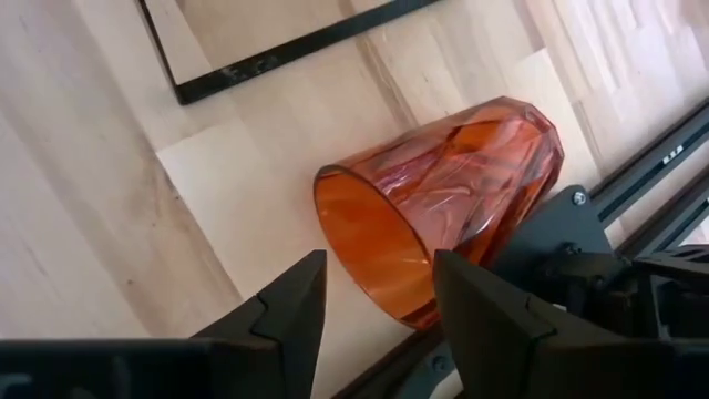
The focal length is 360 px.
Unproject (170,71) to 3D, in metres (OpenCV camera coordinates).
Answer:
(-0.094, -0.068, 0.185)

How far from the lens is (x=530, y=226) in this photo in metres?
0.230

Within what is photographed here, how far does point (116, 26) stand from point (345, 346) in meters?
0.210

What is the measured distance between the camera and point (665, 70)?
32.6cm

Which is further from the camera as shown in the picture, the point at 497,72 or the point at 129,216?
the point at 497,72

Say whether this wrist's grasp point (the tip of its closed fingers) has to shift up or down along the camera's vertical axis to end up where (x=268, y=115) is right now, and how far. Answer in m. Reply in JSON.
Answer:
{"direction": "up", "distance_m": 0.067}

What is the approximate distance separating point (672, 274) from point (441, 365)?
0.119 metres

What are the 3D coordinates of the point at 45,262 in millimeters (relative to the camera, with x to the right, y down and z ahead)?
(-141, 28, 164)

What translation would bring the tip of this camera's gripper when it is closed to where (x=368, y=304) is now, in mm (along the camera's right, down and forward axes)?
(0, 43, 109)

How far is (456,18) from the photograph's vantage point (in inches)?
9.76

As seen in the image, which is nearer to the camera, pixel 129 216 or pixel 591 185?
pixel 129 216

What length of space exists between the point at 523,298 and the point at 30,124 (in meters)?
0.212

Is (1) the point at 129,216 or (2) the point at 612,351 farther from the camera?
(1) the point at 129,216

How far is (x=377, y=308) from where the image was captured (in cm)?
22.0

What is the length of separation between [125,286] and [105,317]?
17mm

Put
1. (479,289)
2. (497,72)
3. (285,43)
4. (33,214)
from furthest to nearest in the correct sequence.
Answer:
1. (497,72)
2. (285,43)
3. (33,214)
4. (479,289)

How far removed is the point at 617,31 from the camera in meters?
0.306

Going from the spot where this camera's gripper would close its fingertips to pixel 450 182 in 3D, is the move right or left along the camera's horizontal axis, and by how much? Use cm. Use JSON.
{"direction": "right", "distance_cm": 3.2}

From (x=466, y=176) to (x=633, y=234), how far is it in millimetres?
230

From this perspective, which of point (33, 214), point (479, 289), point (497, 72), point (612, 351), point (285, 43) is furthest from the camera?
point (497, 72)

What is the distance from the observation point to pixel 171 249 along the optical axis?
7.20 inches

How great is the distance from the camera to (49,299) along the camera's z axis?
6.45 inches

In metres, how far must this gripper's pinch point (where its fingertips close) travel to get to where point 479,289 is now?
0.035

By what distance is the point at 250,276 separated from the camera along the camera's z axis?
0.196 m

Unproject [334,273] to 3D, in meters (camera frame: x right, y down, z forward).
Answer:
(-0.010, 0.042, 0.211)

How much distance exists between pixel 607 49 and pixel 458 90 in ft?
0.533

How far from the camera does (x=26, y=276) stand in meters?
0.161
